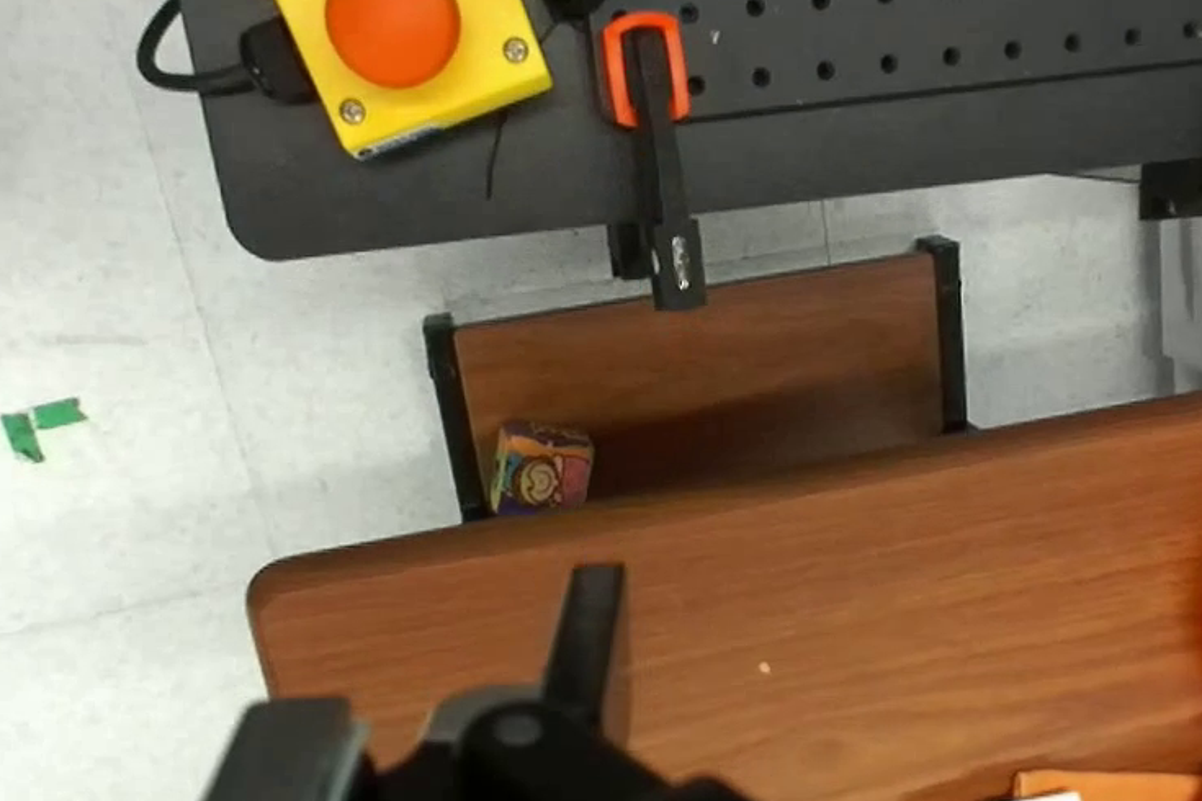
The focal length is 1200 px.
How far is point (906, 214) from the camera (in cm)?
125.8
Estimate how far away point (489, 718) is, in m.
0.116
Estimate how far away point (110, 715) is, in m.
1.224
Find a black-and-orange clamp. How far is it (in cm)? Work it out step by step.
Position in the image: (653, 244)
Opposite edges: (636, 14), (661, 309)
Apparent size = sqrt((661 - 636)**2 + (309 - 14)**2) = 296 px
Physical size ~ 10.7 cm
Depth = focal length * physical size / apparent size = 1200 * 10.7 / 296 = 43.4 cm
